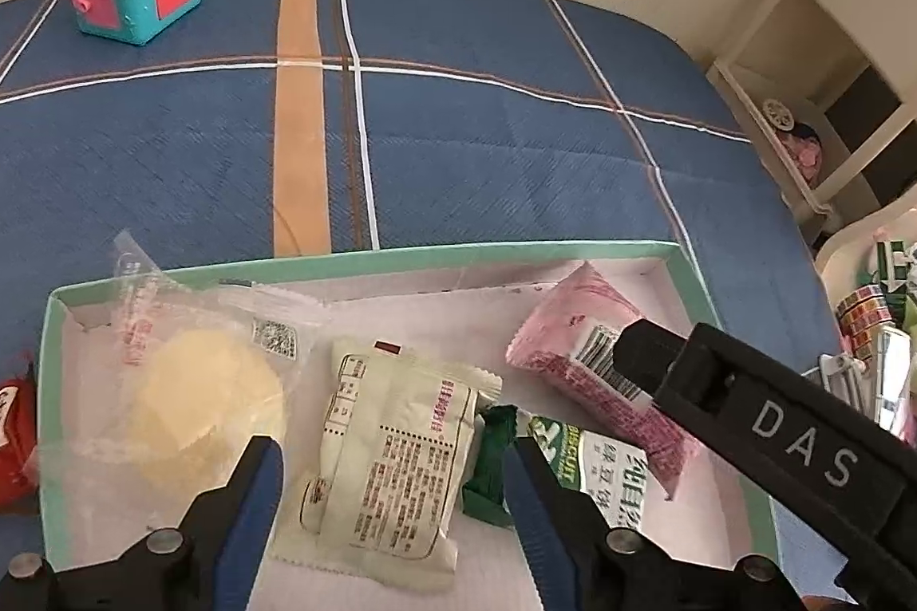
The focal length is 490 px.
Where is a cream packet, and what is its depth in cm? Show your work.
Location: (372, 514)
Edges: (320, 447), (461, 483)
Span in pixels = √((461 − 320)² + (483 − 447)²) = 146 px
Real span ≈ 5.0 cm
Distance = focal length × real span / span in pixels = 490 × 5.0 / 146 = 16.8 cm
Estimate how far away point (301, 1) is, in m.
0.29
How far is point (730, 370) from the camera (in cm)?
7.4
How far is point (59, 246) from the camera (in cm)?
18.7
